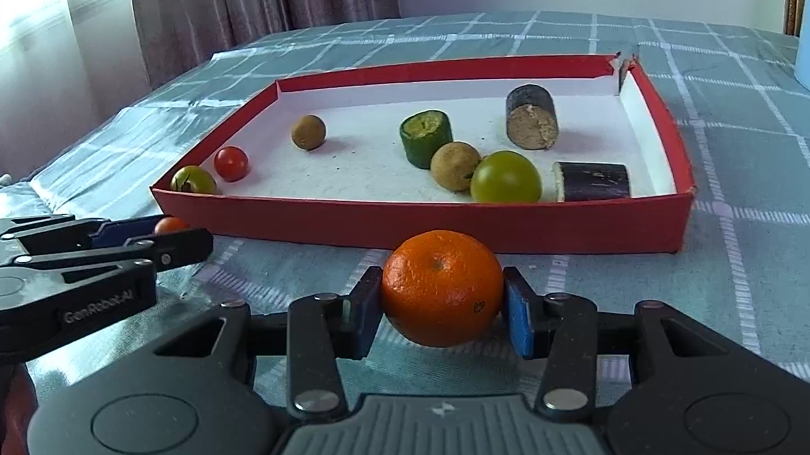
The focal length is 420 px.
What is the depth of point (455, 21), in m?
0.632
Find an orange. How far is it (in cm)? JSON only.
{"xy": [441, 287], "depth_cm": 12.3}
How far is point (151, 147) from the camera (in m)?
0.388
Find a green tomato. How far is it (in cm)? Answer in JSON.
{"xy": [504, 177], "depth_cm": 20.9}
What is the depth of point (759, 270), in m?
0.160
